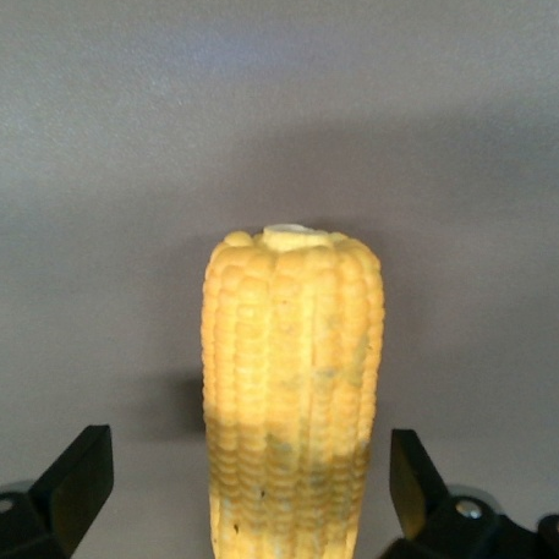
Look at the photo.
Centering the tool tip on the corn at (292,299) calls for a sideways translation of 1.2 centimeters right.
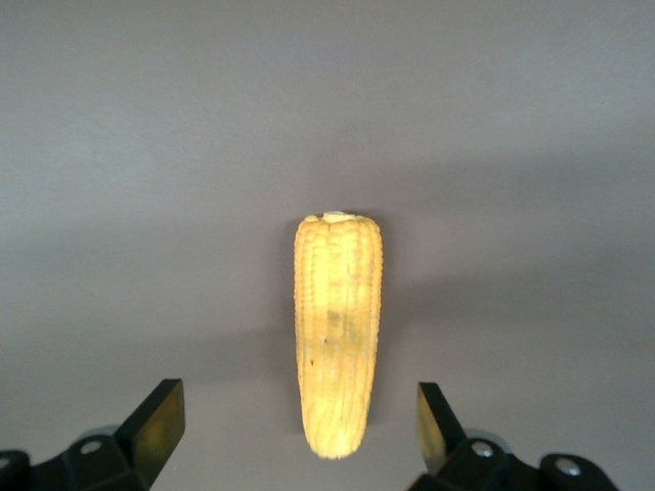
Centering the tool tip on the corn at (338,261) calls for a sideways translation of 1.6 centimeters right.
